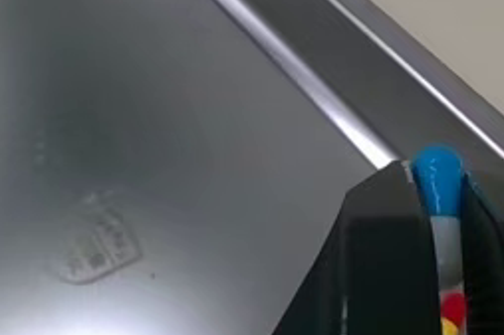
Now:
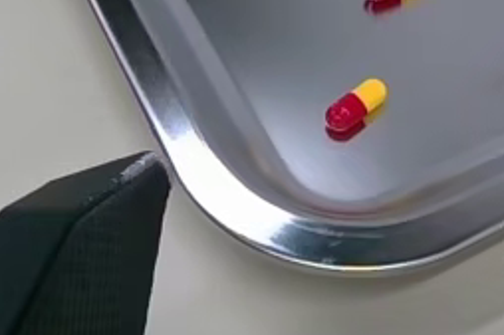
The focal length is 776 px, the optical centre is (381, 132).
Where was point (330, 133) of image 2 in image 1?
out of view
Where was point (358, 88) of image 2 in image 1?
out of view
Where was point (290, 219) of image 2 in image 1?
out of view
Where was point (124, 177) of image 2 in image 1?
on the gripper
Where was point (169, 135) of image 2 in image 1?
out of view
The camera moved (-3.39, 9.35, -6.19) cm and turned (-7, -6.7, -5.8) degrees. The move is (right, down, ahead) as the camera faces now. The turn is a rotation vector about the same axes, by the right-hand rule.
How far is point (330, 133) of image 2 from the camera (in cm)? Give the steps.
Same point in image 1: out of view, so can't triangulate
Depth ≈ 21.2 cm
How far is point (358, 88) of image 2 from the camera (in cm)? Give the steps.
Same point in image 1: out of view, so can't triangulate
Depth ≈ 21.8 cm
